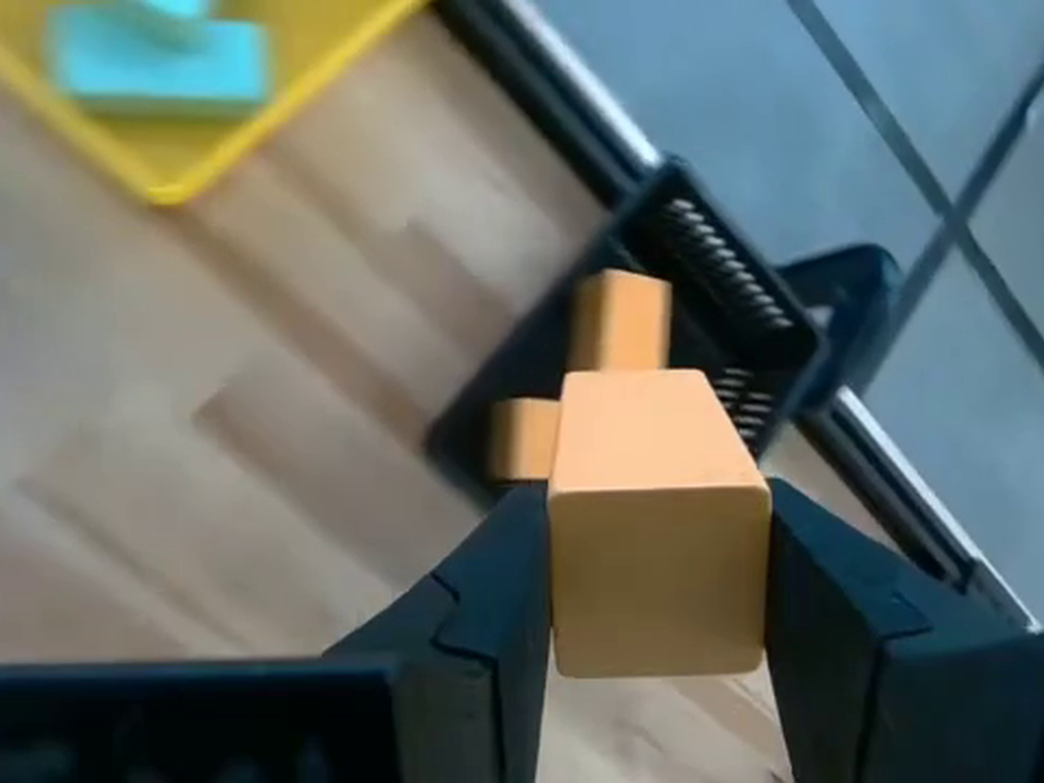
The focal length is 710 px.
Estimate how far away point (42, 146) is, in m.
0.228
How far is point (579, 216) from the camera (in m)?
0.320
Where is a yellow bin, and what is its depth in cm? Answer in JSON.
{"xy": [166, 155], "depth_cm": 24.3}
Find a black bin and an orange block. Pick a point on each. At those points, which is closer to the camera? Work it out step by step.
Black bin: pixel (747, 338), depth ≈ 33.2 cm
Orange block: pixel (660, 503), depth ≈ 8.9 cm
Depths: 8.9 < 33.2
Answer: orange block
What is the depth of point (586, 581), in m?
0.093
